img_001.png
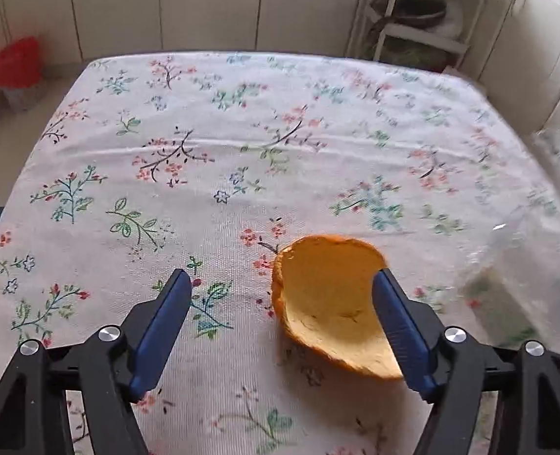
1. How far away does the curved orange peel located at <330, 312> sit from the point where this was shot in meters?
Close to 0.136 m.
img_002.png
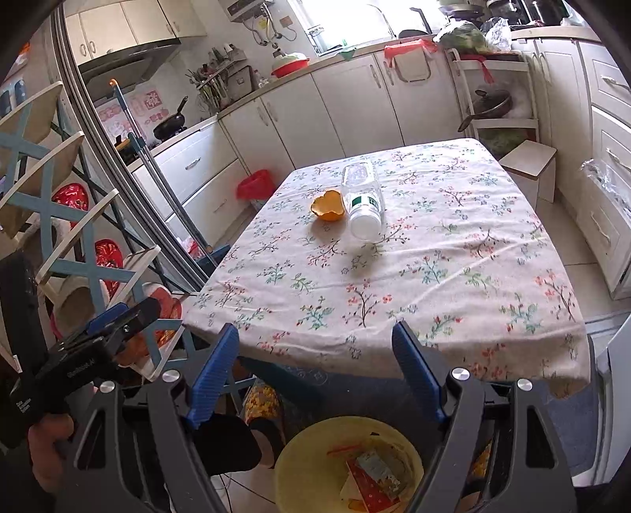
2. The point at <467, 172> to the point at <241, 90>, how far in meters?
About 1.963 m.
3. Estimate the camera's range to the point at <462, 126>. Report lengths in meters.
About 0.737 m from the camera.
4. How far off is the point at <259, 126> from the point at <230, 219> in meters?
Straight line: 0.660 m.
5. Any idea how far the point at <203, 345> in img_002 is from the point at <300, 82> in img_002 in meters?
That's roughly 1.384 m.
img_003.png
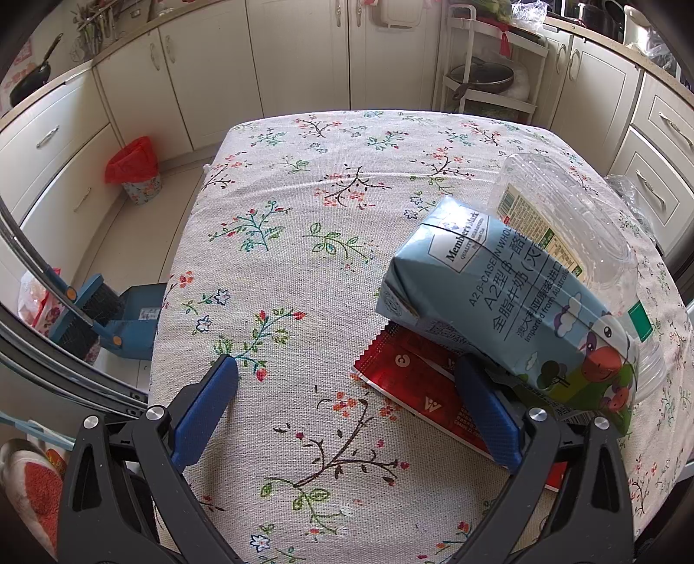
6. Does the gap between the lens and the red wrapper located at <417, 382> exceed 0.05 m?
Yes.
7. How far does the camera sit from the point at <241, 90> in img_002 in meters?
Its depth is about 1.550 m.
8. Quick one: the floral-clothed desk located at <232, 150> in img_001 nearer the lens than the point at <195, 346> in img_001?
No.
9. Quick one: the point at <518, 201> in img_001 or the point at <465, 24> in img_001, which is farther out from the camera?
The point at <465, 24> in img_001 lies farther out.
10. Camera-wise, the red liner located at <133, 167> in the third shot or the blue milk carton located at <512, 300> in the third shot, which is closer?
The blue milk carton is nearer the lens.
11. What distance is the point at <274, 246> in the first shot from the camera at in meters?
Approximately 0.163 m.
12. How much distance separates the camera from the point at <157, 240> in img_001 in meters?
Close to 0.154 m.
